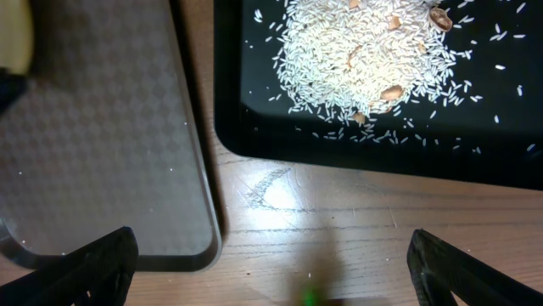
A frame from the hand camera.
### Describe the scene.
A black tray holding a pile of white, rice-like grains and a few brown pieces sits on a wooden table. To the left is a grey, flat item with a checkered pattern and a dark rim, with a blurry yellowish object at its top corner. Two dark gripper fingers reach in from the bottom corners, and a green glow shows at the bottom edge.

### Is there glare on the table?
Yes, a bright patch of glare.

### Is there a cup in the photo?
No, there is no cup in view.

### What distance separates the spot at (301, 42) from the camera?
8.6 in.

### Compare the spot at (201, 58) with the spot at (430, 14): which one is closer to the camera?
The spot at (430, 14).

